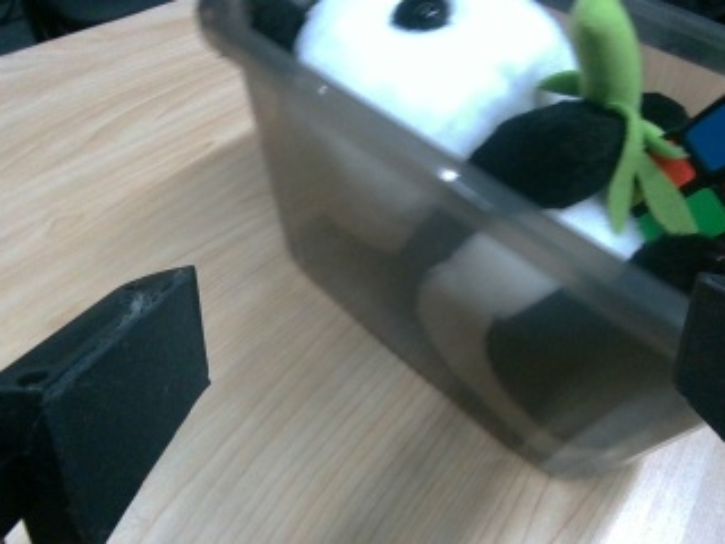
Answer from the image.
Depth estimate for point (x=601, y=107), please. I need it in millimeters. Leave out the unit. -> 155
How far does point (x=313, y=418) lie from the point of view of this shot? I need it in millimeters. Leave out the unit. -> 215
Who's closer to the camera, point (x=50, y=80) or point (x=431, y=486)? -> point (x=431, y=486)
